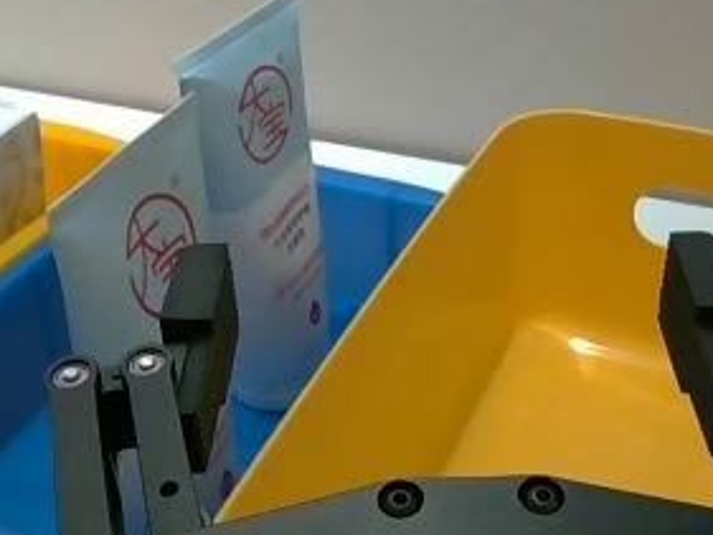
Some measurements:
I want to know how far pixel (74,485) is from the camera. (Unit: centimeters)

15cm.

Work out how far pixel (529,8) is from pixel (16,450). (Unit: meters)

0.33m.

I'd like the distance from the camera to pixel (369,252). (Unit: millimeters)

490mm.

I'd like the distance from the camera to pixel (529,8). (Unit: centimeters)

53cm.

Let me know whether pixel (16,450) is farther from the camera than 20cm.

Yes.

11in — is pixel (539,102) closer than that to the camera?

No.

